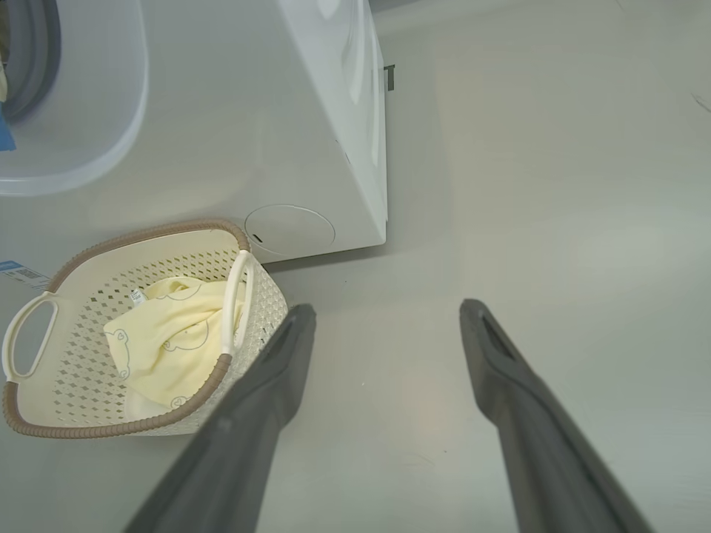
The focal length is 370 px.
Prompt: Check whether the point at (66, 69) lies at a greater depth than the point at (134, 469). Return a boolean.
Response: false

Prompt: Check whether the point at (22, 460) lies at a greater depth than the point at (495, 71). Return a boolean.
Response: false

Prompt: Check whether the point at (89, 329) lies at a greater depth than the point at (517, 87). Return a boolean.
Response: false

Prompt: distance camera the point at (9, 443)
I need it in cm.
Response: 57.6

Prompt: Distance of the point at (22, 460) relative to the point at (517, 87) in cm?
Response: 98.6

